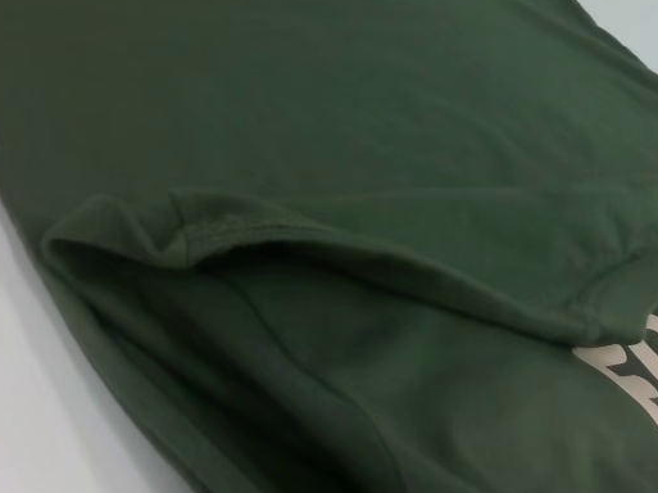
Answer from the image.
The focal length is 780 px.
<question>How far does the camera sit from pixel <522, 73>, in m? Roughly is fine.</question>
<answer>Around 0.49 metres.</answer>
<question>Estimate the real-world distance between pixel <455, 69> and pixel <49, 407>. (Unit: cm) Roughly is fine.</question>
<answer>About 33 centimetres, straight-line.</answer>
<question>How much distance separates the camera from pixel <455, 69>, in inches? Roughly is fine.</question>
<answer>Depth: 18 inches.</answer>
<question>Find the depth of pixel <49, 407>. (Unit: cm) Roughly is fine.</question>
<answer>Roughly 22 centimetres.</answer>
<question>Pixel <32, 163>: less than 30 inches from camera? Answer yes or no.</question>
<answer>yes</answer>
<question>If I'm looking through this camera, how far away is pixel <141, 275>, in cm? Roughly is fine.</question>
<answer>Close to 26 centimetres.</answer>
